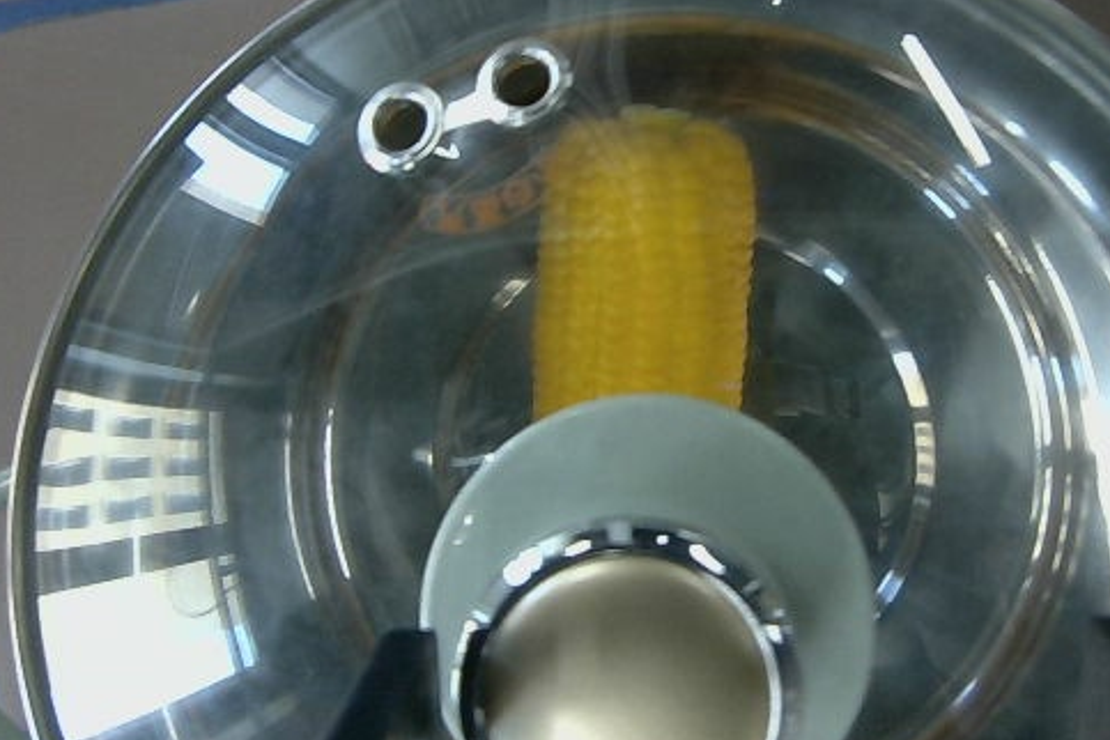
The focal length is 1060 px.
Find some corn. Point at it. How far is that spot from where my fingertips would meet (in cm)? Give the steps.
Where the fingertips would meet: pixel (754, 644), depth ≈ 16.0 cm
Corn: pixel (651, 189), depth ≈ 22.6 cm
Forward = object depth - fingertip depth = 22.6 - 16.0 = 6.6 cm
Right of the fingertips ≈ -1.8 cm
Down from the fingertips ≈ -7.2 cm
Straight-line distance = √(forward² + right² + down²) = √(6.6² + (-1.8)² + (-7.2)²) = 9.9 cm
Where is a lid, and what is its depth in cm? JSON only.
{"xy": [697, 159], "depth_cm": 22.7}
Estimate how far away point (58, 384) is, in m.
0.193
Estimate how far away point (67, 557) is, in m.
0.197
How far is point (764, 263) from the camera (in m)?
0.276
